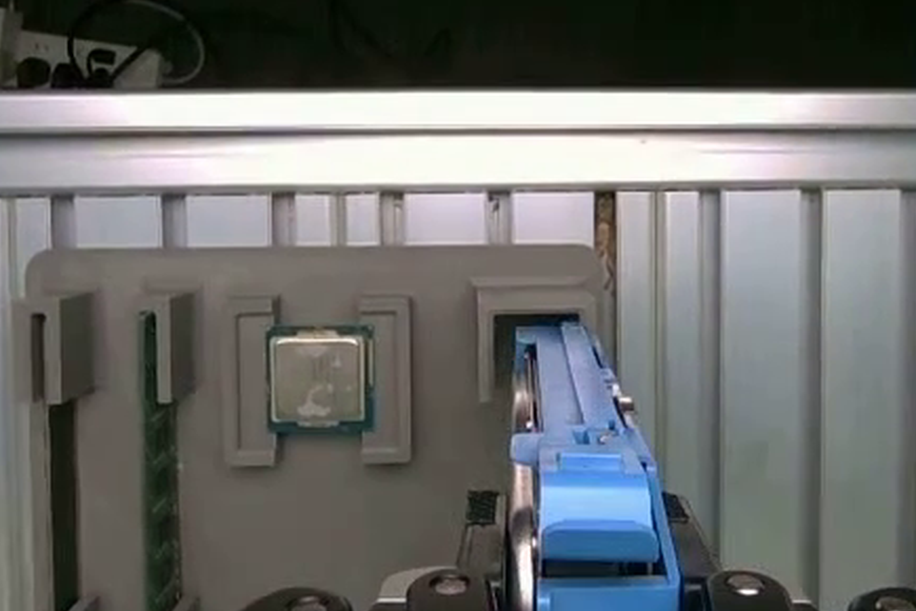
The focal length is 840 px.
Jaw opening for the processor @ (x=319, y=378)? About 3.5 cm, judging by the image.
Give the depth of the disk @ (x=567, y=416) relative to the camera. Around 16.6 cm.
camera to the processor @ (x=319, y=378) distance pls 28.7 cm or so.
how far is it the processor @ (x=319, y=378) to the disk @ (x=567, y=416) Roughly 14.6 cm.
